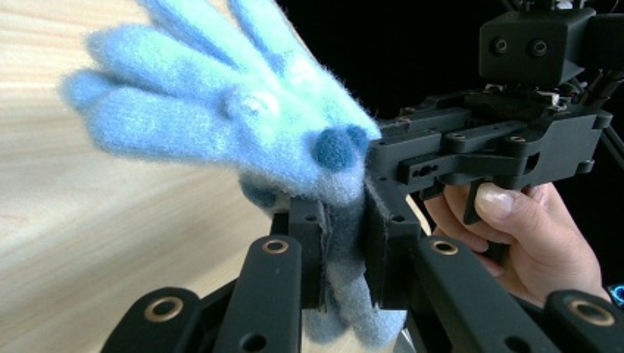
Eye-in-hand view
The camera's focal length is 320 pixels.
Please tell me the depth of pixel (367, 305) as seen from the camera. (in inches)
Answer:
approximately 4 inches
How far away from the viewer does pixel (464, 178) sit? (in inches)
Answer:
approximately 5 inches
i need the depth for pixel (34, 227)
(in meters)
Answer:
approximately 0.15 meters
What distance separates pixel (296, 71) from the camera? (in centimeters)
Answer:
approximately 9 centimeters
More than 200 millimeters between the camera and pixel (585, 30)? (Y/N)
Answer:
N
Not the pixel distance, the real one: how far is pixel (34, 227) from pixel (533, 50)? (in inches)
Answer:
approximately 10 inches
